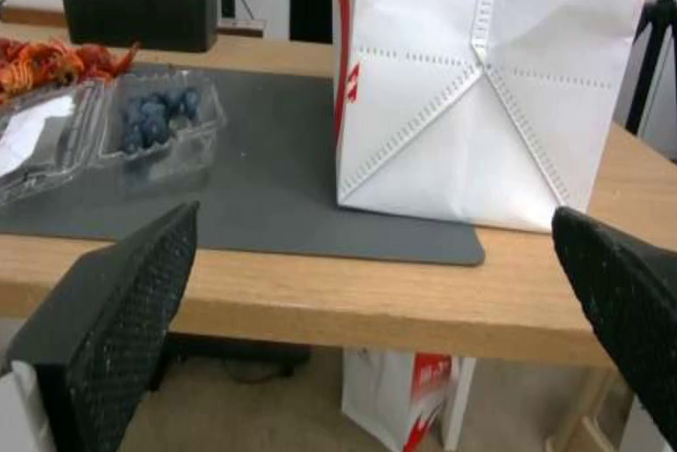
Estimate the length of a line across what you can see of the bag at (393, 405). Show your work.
True size: about 27.2 cm
Opposite edges: (341, 402), (442, 408)
Size in the image = sqrt((442 - 341)^2 + (408 - 402)^2) = 101 px
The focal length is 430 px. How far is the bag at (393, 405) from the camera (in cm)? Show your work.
Distance = focal length * true size / size in the image = 430 * 27.2 / 101 = 115.8 cm
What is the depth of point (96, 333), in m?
0.071
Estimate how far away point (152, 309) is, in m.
0.091
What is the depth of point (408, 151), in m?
0.328
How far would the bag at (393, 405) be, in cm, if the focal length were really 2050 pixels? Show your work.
Distance = focal length * true size / size in the image = 2050 * 27.2 / 101 = 552.1 cm
